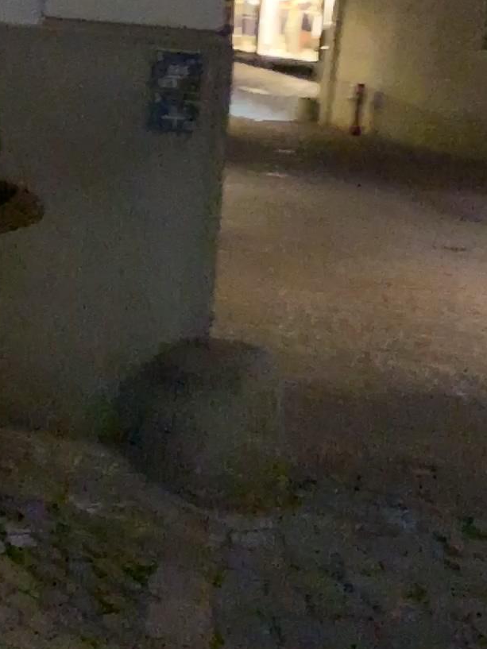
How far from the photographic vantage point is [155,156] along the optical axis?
363cm

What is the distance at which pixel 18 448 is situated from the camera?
3676mm

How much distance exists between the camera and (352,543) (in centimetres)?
361

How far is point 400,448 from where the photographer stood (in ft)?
14.6

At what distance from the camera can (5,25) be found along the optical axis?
349cm

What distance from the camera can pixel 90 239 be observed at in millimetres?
3688

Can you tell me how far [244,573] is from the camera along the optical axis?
3.31 m
